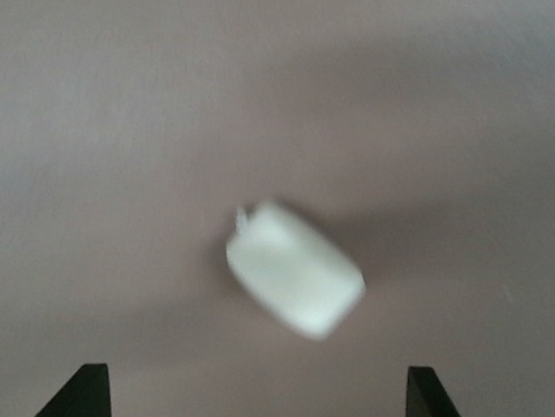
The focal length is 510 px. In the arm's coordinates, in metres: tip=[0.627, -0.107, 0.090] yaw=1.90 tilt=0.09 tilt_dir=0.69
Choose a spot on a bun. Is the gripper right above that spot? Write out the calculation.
Bun: pixel (297, 267)
Going straight down, the gripper lands at: (263, 290)
Gap right in the picture: about 0.017 m
Gap up in the picture: about 0.022 m
Picture right, in the arm's axes = (cos(yaw), sin(yaw)) = (cos(1.90), sin(1.90)) = (-0.323, 0.946)
Picture up, in the arm's axes = (-sin(yaw), cos(yaw)) = (-0.946, -0.323)
Move = gap right * picture right + gap up * picture up = 0.017 * (-0.323, 0.946) + 0.022 * (-0.946, -0.323) = (-0.026, 0.009) m
Target = tip + move = (0.627, -0.107) + (-0.026, 0.009) = (0.601, -0.098) m
Distance to move = sqrt((-0.026)^2 + 0.009^2) = 0.028 m
Lined up (within 0.02 m)? 0.028 >= 0.02, so no
